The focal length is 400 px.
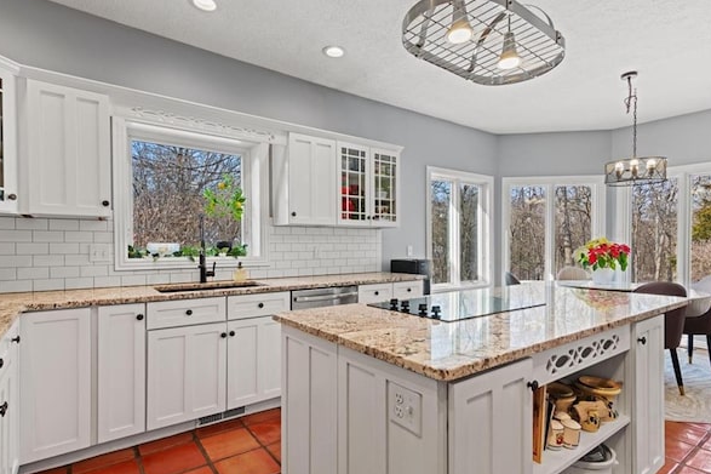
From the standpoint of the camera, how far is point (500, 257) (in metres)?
5.69

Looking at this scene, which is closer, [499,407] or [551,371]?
[499,407]

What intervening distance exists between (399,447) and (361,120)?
3.53 m

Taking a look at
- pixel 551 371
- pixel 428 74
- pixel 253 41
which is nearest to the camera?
pixel 551 371

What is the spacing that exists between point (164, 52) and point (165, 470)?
2845 millimetres

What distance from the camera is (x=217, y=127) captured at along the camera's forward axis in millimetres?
3181

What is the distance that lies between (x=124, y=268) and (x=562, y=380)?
2.93 metres

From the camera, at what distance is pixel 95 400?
7.54ft

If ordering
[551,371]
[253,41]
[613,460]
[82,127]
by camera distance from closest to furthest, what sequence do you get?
1. [551,371]
2. [613,460]
3. [82,127]
4. [253,41]

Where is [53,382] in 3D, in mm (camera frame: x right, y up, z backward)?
(-1635, -788, -2174)

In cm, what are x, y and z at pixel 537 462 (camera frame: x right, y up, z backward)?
(73, -91, -161)

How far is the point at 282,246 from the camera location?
12.0 feet

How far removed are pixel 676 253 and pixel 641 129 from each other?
1.64 meters

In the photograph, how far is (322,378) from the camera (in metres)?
1.61

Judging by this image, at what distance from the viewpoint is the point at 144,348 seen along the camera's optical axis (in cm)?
243

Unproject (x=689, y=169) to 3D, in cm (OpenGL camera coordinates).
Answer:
(395, 80, -472)

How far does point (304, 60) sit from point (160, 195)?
1.63 m

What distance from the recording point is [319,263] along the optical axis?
391 centimetres

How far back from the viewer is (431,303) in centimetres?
211

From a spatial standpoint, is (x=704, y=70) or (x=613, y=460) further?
(x=704, y=70)

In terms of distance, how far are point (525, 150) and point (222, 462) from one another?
5270 mm

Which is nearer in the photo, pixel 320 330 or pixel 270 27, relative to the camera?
pixel 320 330

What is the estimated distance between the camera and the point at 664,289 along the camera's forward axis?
331 centimetres
